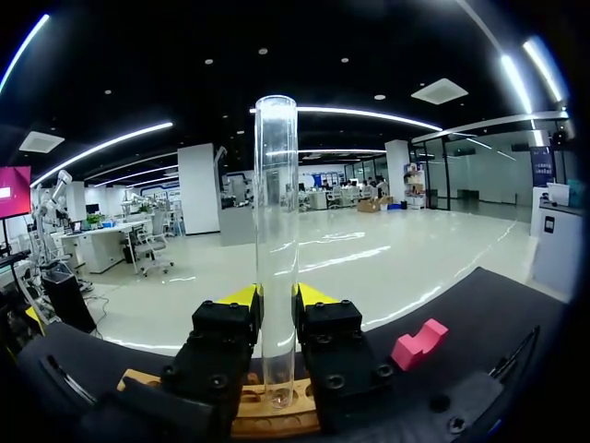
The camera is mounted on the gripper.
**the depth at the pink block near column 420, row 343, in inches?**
6.7 inches

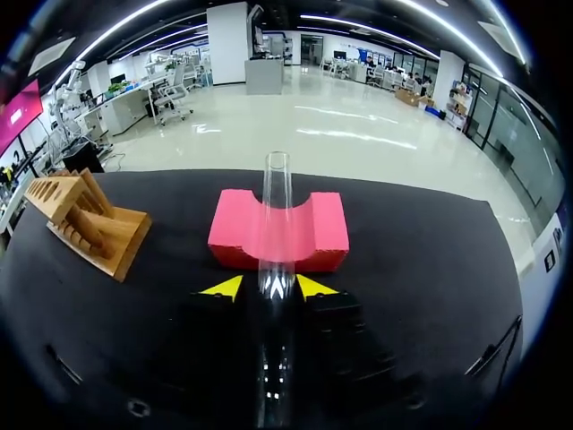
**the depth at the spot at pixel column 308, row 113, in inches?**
98.6 inches

